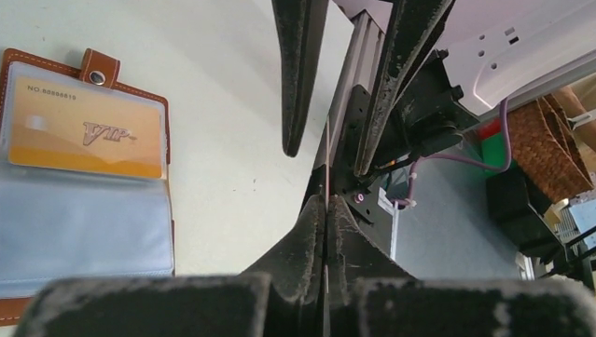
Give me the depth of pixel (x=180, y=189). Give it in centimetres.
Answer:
30.2 cm
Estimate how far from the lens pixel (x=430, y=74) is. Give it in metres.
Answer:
0.392 m
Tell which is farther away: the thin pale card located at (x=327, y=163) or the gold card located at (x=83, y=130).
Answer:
The thin pale card
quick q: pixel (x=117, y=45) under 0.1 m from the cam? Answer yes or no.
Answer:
No
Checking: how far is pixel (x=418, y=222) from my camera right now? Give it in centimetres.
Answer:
53.2 cm
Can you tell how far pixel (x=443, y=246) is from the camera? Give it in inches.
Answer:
22.0 in
